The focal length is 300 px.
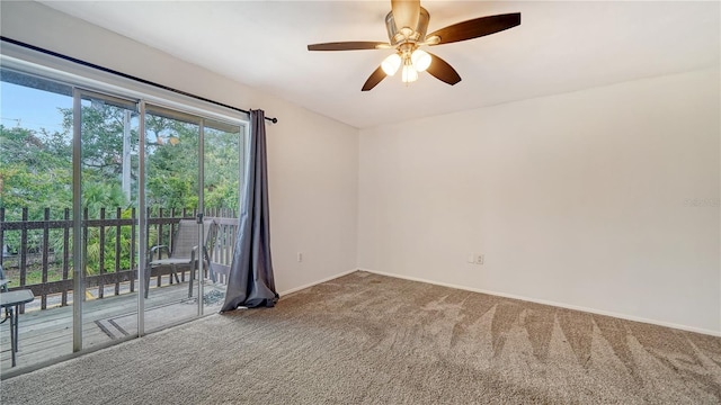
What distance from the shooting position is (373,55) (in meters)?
2.41

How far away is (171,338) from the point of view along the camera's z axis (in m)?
2.40

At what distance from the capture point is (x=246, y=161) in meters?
3.14

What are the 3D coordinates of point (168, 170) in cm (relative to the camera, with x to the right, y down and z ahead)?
(-171, -29, 263)

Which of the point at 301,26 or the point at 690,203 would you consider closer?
the point at 301,26

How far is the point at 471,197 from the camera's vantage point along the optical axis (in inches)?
149

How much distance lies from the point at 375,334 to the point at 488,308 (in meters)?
1.37

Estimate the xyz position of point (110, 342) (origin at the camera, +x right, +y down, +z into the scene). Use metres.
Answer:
(-1.92, 1.08, 2.28)

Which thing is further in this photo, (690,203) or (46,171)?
(690,203)

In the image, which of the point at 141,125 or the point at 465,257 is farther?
the point at 465,257

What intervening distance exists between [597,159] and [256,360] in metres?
3.67

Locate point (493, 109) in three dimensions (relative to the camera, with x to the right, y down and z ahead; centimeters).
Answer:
(163, -114, 362)

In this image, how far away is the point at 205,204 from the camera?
291 centimetres

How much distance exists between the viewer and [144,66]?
2352mm

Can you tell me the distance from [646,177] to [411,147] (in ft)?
8.28

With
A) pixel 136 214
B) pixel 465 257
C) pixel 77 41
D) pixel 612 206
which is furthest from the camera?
pixel 465 257

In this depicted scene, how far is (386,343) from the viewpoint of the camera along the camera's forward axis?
7.73 feet

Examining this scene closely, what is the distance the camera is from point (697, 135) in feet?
8.68

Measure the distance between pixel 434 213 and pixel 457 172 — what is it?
0.63 meters

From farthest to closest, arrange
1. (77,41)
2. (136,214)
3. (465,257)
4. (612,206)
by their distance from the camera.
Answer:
1. (465,257)
2. (612,206)
3. (136,214)
4. (77,41)

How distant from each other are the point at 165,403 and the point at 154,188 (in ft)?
5.49

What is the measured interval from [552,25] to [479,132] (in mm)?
1766

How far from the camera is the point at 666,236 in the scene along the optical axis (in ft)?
9.07
